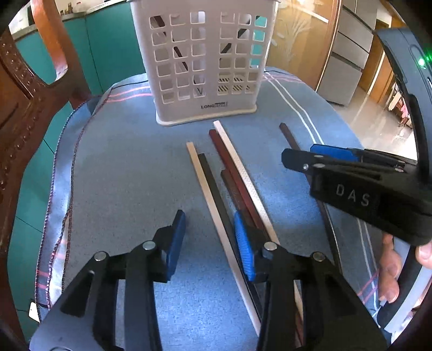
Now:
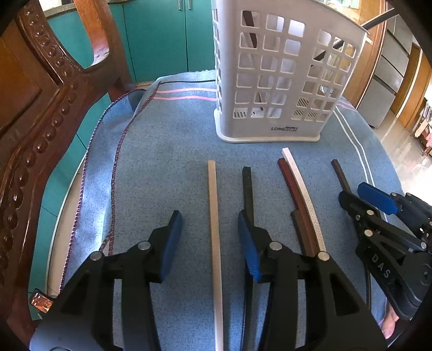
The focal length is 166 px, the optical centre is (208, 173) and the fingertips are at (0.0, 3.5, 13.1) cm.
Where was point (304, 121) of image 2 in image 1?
[231, 94]
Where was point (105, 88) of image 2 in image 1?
[67, 98]
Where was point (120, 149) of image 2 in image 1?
[78, 146]
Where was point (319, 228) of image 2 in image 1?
[250, 183]
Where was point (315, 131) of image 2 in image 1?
[247, 103]
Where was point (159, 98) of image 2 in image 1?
[111, 101]
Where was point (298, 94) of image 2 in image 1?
[216, 71]
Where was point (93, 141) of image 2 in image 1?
[59, 143]
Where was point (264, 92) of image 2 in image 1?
[184, 76]
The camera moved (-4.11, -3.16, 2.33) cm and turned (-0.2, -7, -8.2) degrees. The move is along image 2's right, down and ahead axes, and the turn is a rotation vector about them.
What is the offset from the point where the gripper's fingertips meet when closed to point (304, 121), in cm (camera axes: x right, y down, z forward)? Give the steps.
Match in image 1: (231, 94)
Lens distortion: too large to triangulate
Depth ~ 15.3 cm
Right of the camera ~ 10.4 cm
Down from the camera ~ -5.8 cm
From the fingertips = (right, down, depth) - fingertips = (10.4, -5.8, 15.3) - (0.0, 3.5, 13.1) = (10.4, -9.3, 2.2) cm
Is that point where the fingertips would close? no
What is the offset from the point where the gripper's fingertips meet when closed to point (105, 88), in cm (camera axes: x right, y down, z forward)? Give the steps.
Match in image 1: (67, 98)
Lens distortion: too large to triangulate
Depth ~ 14.3 cm
Right of the camera ~ -11.6 cm
Down from the camera ~ -9.6 cm
From the fingertips = (right, down, depth) - fingertips = (-11.6, -9.6, 14.3) - (0.0, 3.5, 13.1) = (-11.6, -13.1, 1.2) cm
Is that point where the fingertips would close? no
